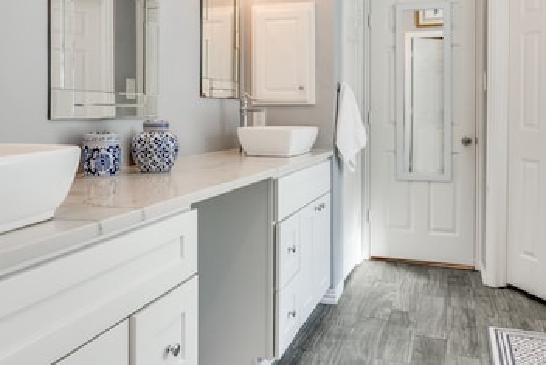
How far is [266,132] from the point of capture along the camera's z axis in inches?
86.8

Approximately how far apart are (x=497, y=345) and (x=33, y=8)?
238cm

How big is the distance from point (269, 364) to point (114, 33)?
1.49 metres

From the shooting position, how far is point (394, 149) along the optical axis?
355cm

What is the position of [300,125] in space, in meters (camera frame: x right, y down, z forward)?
(0.16, -0.34, 2.81)

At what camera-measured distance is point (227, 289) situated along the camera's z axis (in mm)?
2052

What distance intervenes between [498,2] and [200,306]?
8.03ft

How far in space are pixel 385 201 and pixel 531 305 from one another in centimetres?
118

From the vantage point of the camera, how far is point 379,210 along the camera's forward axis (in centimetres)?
366

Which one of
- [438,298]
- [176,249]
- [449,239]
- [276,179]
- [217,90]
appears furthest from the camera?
[449,239]

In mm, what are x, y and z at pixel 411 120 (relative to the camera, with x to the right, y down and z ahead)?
(1021, -458, 3476)

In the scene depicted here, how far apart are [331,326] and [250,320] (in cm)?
72

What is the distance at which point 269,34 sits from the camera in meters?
2.78

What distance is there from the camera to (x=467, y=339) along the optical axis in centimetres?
243

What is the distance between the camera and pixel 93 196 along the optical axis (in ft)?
3.95

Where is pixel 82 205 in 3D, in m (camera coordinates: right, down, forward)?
(-0.40, 0.04, 1.07)

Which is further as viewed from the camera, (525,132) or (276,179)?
(525,132)

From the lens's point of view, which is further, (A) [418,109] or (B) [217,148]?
(A) [418,109]

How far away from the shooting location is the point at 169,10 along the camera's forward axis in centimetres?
207

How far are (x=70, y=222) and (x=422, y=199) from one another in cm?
301

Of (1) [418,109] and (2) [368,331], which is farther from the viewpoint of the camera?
(1) [418,109]

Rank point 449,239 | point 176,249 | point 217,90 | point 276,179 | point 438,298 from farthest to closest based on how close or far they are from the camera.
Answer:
point 449,239 → point 438,298 → point 217,90 → point 276,179 → point 176,249

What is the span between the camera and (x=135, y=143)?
65.8 inches
